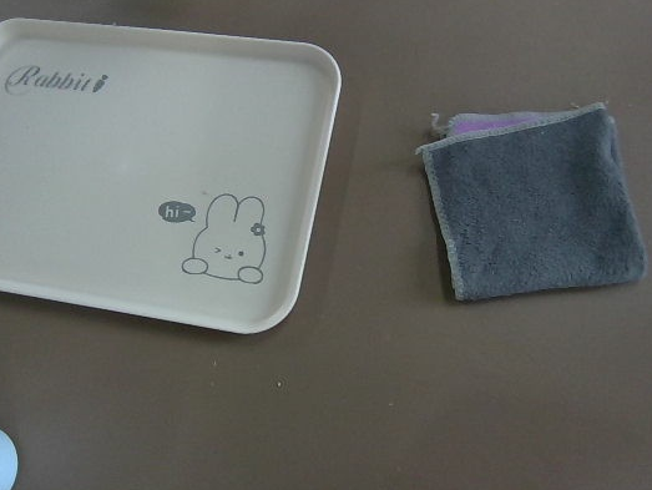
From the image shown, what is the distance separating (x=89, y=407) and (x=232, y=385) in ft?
0.330

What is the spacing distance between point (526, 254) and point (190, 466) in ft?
0.849

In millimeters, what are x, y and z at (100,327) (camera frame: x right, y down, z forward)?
(-160, 58, 408)

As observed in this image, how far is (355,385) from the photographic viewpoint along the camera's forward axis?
1.235 feet

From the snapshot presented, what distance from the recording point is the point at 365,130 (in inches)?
16.69

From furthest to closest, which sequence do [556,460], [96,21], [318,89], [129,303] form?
[96,21], [318,89], [129,303], [556,460]

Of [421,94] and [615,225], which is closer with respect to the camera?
[615,225]

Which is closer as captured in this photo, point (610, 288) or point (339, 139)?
point (610, 288)

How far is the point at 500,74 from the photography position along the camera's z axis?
423mm

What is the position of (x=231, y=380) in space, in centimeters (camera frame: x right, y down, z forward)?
(-6.4, 9.1, 38.7)

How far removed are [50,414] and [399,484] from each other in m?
0.240

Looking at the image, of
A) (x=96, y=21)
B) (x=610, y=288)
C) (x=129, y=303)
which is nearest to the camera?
(x=610, y=288)

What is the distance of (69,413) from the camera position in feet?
1.293

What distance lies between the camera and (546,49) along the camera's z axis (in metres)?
0.423

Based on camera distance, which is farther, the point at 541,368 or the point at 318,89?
the point at 318,89

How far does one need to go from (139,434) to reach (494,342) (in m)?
0.243

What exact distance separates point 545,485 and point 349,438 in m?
0.122

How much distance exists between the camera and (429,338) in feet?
1.242

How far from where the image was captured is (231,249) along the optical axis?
0.411 m

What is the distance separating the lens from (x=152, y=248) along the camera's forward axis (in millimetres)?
419

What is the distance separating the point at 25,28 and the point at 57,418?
317 millimetres

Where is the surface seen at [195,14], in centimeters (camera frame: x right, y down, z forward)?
(-10.6, -18.7, 46.9)

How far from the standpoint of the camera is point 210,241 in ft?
1.361
